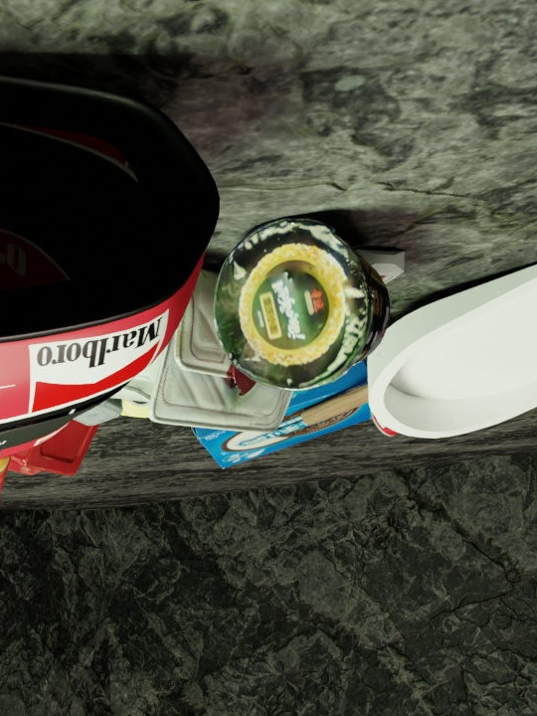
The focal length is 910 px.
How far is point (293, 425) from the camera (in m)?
1.213
